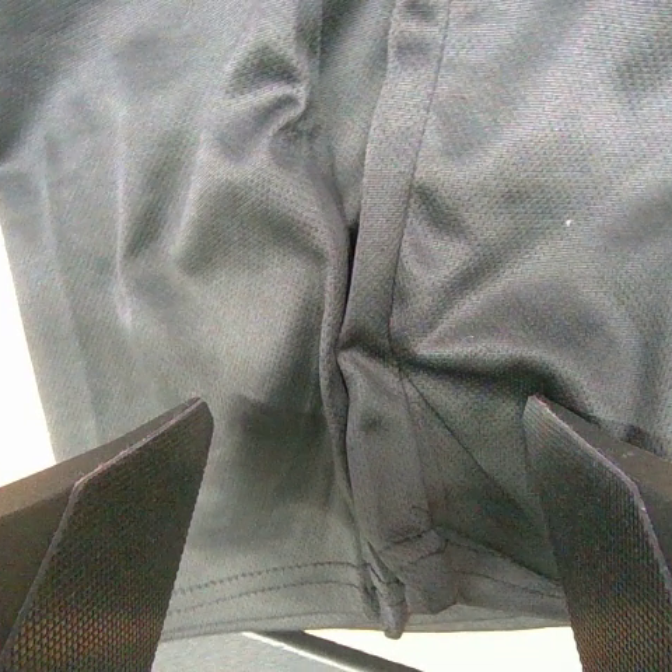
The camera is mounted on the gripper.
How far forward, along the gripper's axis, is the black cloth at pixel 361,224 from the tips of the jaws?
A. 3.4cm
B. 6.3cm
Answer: A.
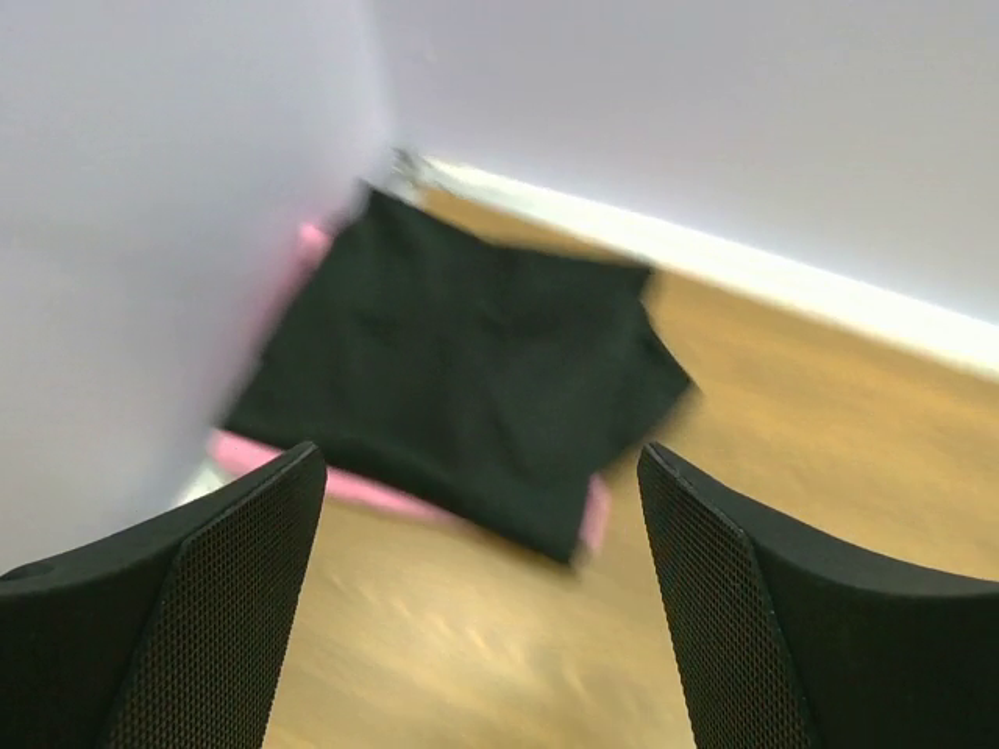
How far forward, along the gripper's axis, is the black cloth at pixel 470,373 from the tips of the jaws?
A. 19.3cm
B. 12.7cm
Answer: A.
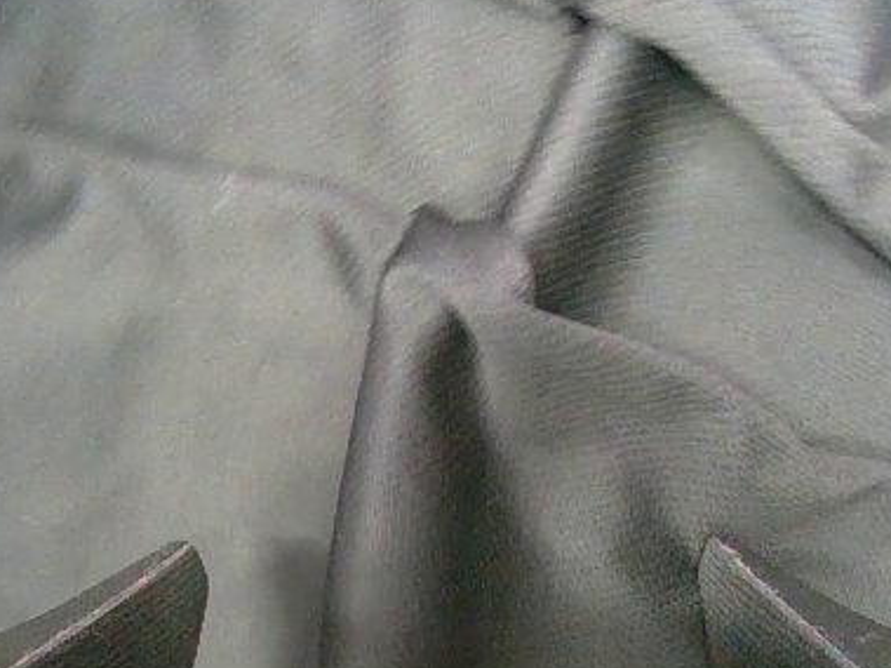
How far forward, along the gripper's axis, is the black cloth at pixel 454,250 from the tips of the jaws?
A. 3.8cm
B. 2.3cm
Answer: A.
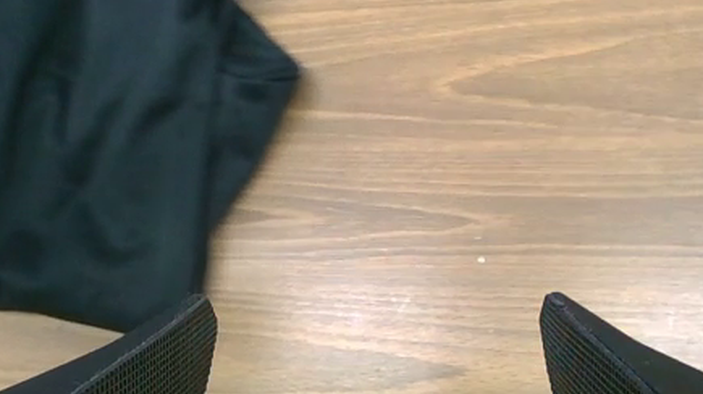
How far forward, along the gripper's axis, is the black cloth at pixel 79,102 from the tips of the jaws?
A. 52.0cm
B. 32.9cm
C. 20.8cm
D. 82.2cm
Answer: C.
